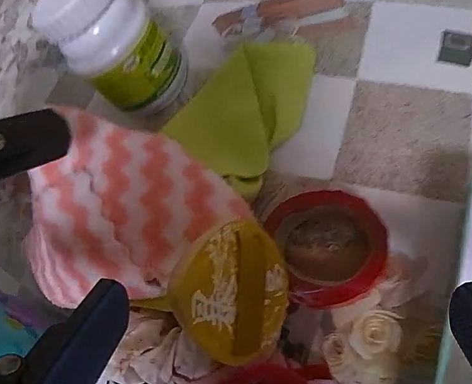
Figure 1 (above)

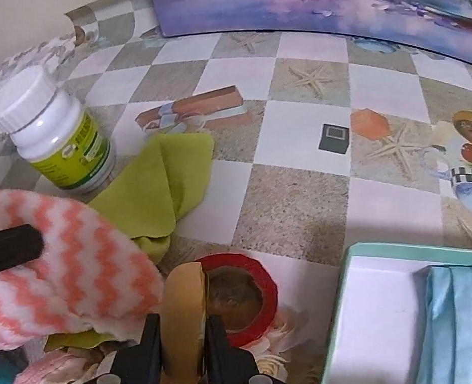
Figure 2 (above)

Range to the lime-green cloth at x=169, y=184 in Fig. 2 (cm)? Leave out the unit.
20.6
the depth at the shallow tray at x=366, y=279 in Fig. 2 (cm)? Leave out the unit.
15.3
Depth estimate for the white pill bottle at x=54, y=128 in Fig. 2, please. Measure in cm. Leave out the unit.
17.4
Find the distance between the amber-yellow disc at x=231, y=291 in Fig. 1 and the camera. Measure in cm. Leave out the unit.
12.8
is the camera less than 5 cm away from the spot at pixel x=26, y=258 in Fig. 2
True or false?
False
